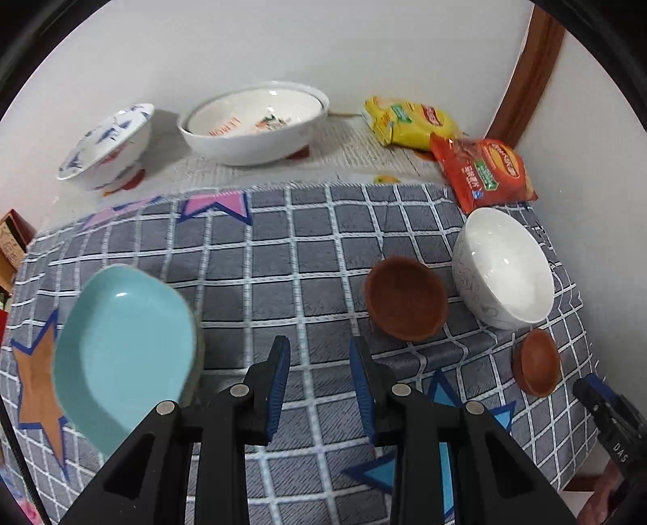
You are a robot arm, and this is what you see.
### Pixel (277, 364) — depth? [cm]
Approximately 9.4 centimeters.

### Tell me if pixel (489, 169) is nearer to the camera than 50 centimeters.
Yes.

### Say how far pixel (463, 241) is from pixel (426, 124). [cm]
Approximately 24.5 centimeters.

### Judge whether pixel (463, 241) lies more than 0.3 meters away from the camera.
No.

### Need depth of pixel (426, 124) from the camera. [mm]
Approximately 303 millimeters.

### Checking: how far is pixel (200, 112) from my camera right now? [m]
Approximately 0.263 meters.

